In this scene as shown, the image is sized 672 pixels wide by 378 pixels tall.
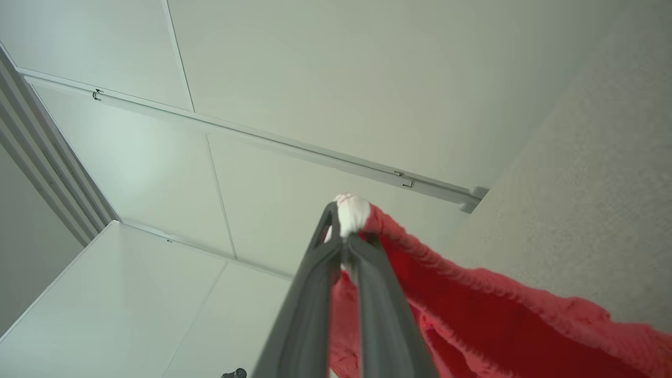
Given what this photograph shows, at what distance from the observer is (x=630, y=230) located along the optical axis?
0.672 ft

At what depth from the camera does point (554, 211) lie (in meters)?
0.290

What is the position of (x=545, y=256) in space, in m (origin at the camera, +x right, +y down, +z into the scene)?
(0.235, 0.079, 0.288)

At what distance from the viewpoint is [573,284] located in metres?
0.246

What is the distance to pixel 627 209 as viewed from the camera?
0.211m

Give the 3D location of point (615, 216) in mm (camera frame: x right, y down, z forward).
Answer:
(247, 25, 221)

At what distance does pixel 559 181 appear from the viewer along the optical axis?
0.966ft

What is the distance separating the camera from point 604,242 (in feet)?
0.736

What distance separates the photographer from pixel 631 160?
0.217 meters

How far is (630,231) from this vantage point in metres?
0.204

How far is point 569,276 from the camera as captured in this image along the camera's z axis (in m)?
0.253
